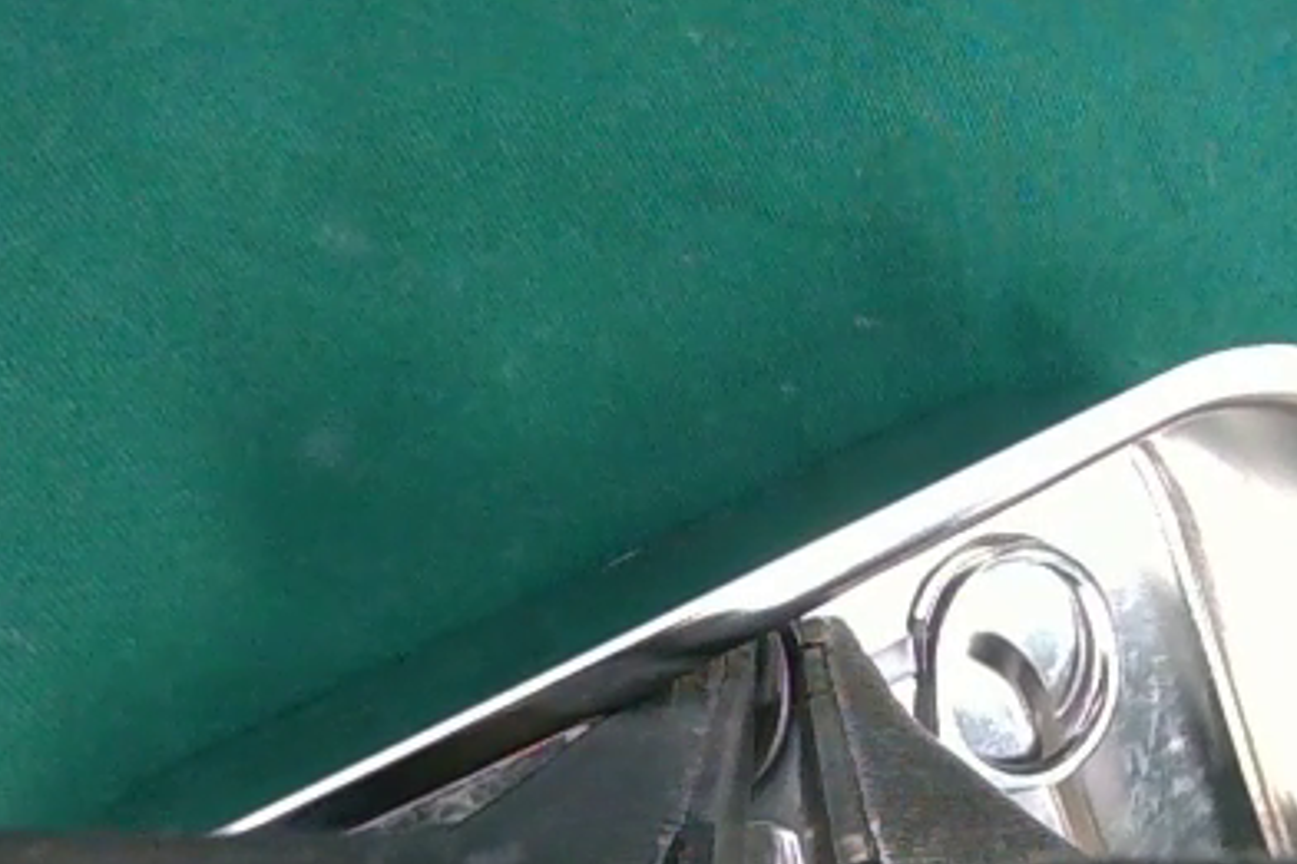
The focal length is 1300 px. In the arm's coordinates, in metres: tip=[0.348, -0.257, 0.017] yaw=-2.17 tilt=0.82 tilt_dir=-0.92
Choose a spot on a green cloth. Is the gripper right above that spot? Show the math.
Green cloth: at (279, 216)
Spot straight below the gripper: (762, 634)
Error right in the picture: about -0.053 m
Error up in the picture: about 0.045 m
Picture right, in the arm's axes = (cos(yaw), sin(yaw)) = (cos(-2.17), sin(-2.17)) = (-0.564, -0.826)
Picture up, in the arm's axes = (-sin(yaw), cos(yaw)) = (0.826, -0.564)
Move = error right * picture right + error up * picture up = -0.053 * (-0.564, -0.826) + 0.045 * (0.826, -0.564) = (0.067, 0.018) m
New position = tip + move = (0.348, -0.257) + (0.067, 0.018) = (0.415, -0.239) m
Distance to move = sqrt(0.067^2 + 0.018^2) = 0.069 m
Lined up (within 0.02 m)? 0.069 >= 0.02, so no
